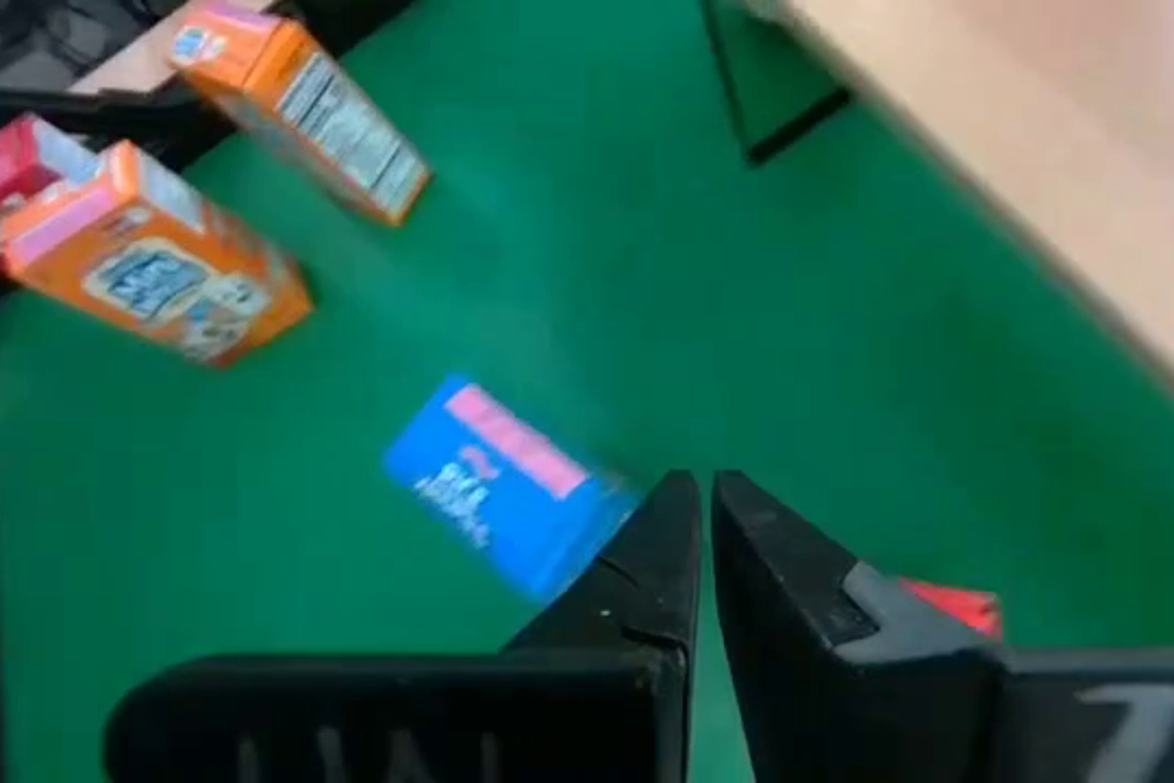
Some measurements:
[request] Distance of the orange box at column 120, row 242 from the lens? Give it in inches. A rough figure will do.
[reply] 14 inches.
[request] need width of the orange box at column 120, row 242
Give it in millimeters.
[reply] 83 millimeters.
